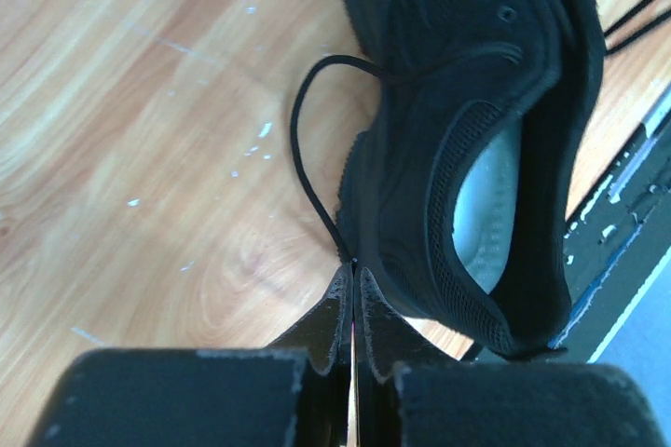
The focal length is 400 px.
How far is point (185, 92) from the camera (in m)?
0.183
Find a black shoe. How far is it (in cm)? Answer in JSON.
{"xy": [486, 65], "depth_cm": 14.1}
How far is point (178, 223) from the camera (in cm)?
19.6
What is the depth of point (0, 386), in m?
0.183
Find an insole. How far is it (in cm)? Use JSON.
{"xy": [488, 188], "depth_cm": 18.5}
